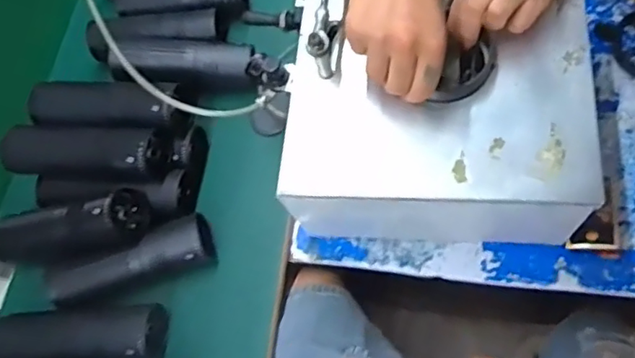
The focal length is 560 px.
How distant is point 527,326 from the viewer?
46.10 inches

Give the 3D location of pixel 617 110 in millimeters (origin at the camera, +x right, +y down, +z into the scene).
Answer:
(382, -86, 663)

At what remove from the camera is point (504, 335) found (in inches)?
47.20

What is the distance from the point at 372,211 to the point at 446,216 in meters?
0.088

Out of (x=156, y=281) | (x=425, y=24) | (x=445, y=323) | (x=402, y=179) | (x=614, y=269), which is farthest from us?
(x=445, y=323)

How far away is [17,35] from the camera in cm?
108.4

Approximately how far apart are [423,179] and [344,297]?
215 mm

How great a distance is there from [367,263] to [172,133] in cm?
26.6

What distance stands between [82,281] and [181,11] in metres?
0.348

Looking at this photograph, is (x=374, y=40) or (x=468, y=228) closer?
(x=374, y=40)

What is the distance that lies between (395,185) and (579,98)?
201mm

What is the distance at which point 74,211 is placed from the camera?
0.636 m

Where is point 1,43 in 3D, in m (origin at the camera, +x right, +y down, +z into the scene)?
(-0.536, -0.238, 1.069)

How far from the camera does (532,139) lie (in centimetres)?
51.1

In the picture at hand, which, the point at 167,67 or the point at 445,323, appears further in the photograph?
the point at 445,323

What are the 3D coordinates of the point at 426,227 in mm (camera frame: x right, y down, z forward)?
(130, 58, 662)

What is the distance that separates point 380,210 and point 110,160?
297 mm

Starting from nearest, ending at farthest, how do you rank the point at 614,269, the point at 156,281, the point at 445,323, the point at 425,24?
the point at 425,24, the point at 614,269, the point at 156,281, the point at 445,323

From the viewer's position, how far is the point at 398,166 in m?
0.532

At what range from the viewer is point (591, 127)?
503 mm

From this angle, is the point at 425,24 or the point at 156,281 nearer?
the point at 425,24

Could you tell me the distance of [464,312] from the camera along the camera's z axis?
1.252 meters

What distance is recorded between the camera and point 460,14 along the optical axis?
51.9 cm
